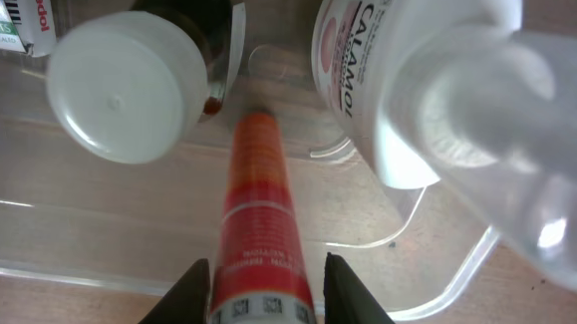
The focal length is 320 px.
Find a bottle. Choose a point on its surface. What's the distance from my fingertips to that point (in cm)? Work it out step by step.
Where the fingertips would meet: at (254, 276), depth ≈ 9.5 cm
Bottle: at (140, 73), depth ≈ 6.2 cm
Ahead = object depth - fingertip depth = 6.2 - 9.5 = -3.3 cm
Right of the fingertips ≈ -2.2 cm
Down from the fingertips ≈ -5.1 cm
Distance = √(ahead² + right² + down²) = √((-3.3)² + (-2.2)² + (-5.1)²) = 6.5 cm
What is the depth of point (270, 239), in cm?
8.9
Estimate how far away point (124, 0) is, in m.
0.163
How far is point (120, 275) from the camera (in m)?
0.253
